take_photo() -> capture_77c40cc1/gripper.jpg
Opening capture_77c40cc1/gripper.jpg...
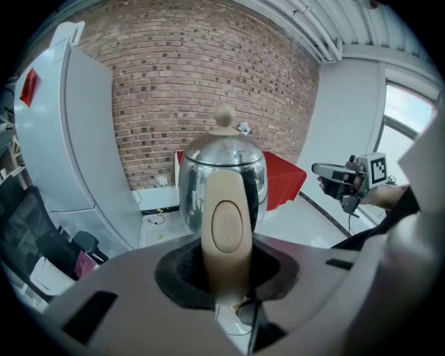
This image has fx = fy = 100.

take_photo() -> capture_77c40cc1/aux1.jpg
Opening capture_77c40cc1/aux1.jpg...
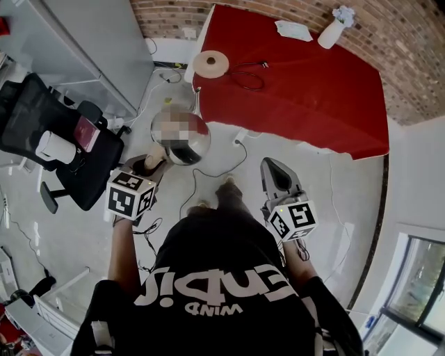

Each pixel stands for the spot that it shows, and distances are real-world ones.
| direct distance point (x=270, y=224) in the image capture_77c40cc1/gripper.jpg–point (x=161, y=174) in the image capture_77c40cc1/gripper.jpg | 57.4 in |
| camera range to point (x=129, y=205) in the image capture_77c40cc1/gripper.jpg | 31.6 in |
